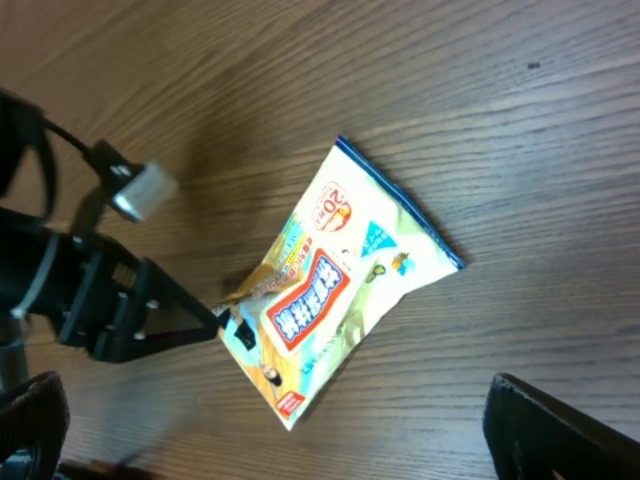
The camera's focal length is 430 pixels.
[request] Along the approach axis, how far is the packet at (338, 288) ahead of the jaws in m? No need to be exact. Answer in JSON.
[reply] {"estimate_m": 0.23}
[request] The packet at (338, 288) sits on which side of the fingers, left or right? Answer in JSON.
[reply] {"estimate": "right"}
